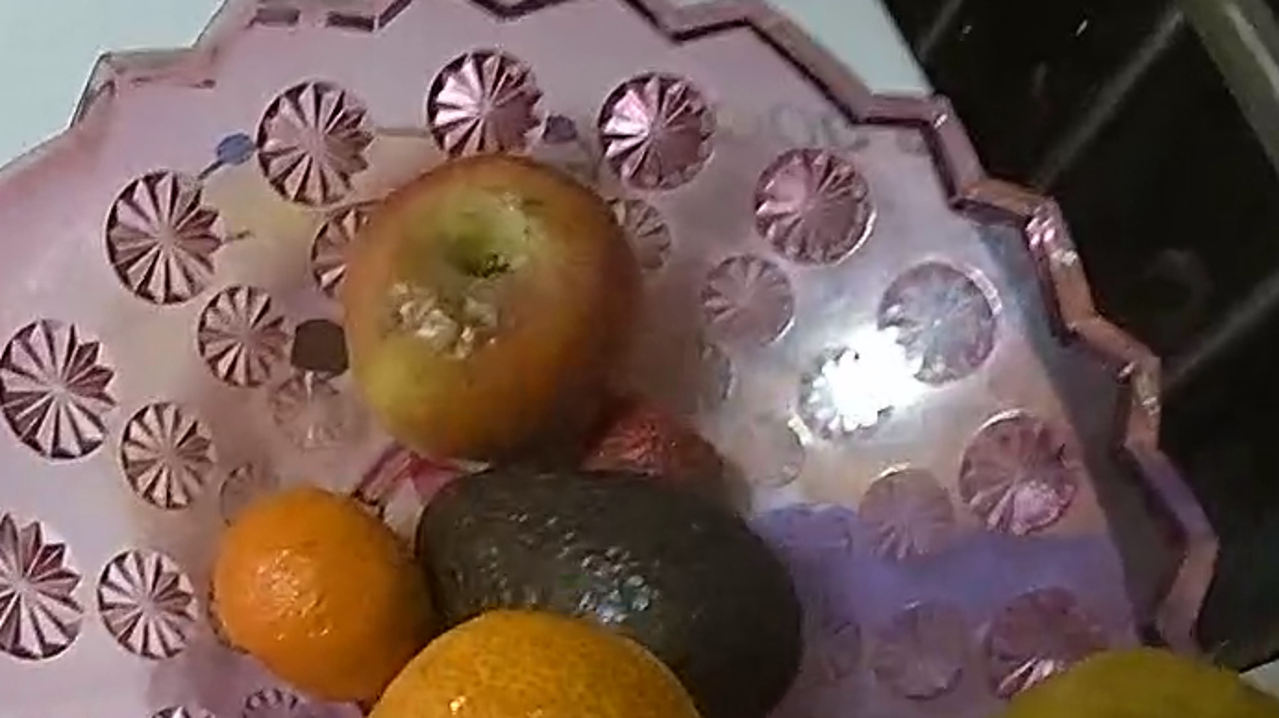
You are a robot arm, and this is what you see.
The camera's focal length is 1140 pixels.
Determine the physical width of the apple at (493, 289). In cm, please. Just the number. 6.0
What distance separates the avocado at (617, 548) from the apple at (493, 289)? In cm, please. Just the number. 5.7
